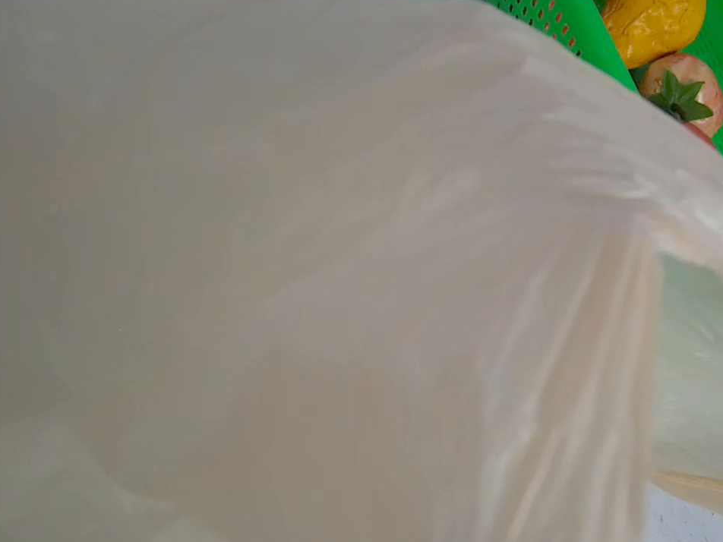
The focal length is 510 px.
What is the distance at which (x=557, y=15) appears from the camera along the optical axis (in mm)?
256

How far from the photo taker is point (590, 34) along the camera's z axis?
235mm

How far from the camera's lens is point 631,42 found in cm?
31.4

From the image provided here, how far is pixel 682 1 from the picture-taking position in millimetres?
301
